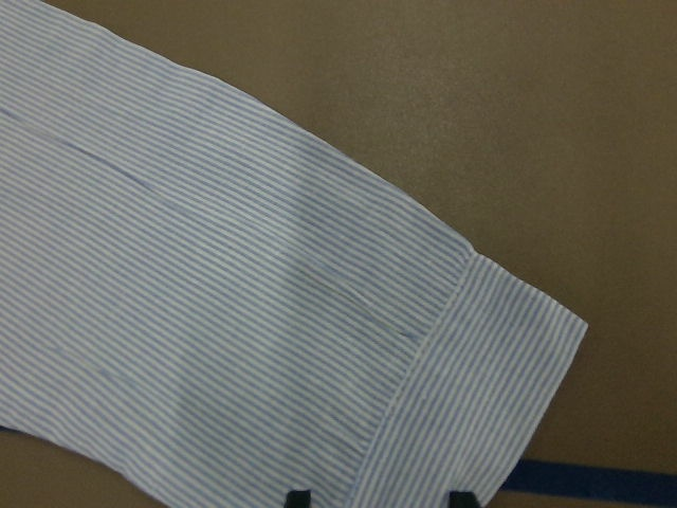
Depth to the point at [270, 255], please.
~18 cm
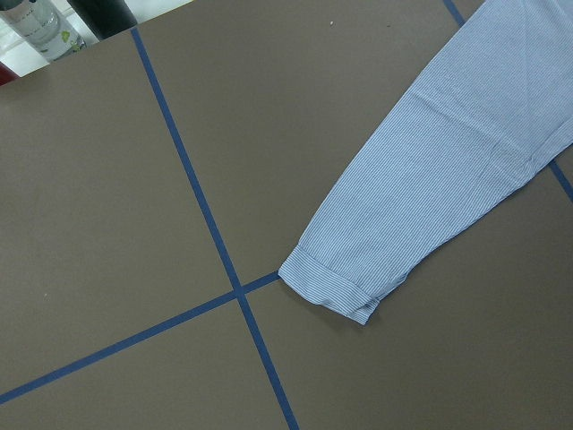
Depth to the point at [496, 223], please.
~49 cm
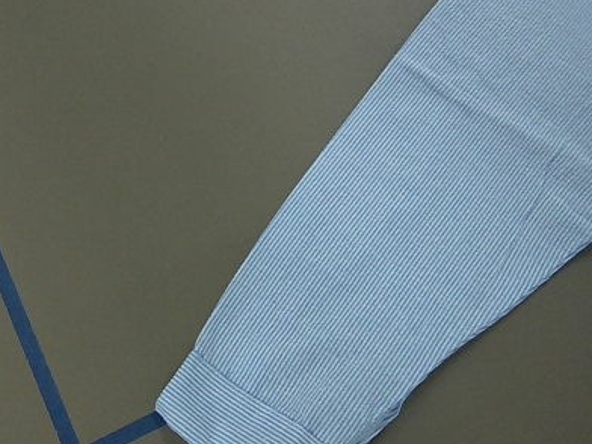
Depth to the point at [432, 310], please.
~45 cm
